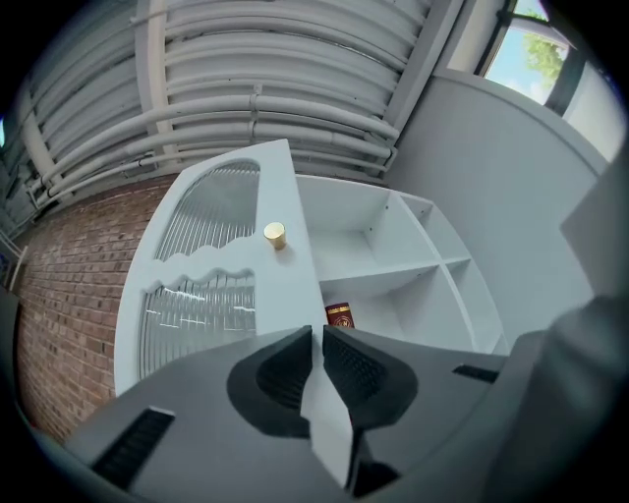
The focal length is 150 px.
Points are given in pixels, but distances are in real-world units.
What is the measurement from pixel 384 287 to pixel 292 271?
0.353 meters

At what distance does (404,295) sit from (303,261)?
1.578 feet

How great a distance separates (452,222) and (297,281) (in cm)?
112.9

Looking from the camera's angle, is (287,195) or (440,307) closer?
(287,195)

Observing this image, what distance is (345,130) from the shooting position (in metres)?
1.035

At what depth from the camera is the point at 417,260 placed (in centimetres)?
42.1

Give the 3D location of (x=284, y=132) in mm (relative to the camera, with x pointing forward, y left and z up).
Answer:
(735, 186, 711)

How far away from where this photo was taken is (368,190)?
1.600ft

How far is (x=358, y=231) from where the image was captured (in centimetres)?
67.0

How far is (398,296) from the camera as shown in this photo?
1.619 ft

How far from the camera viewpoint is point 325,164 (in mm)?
1091

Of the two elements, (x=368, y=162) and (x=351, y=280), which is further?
(x=368, y=162)

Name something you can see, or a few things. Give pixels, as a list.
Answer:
- gold knob (273,235)

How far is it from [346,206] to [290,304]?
1.557ft

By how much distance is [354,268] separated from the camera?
0.569 m

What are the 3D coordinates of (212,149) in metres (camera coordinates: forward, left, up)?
(0.737, 0.668, 0.660)

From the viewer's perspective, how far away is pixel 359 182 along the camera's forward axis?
1172mm

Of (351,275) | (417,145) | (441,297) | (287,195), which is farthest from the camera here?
(417,145)
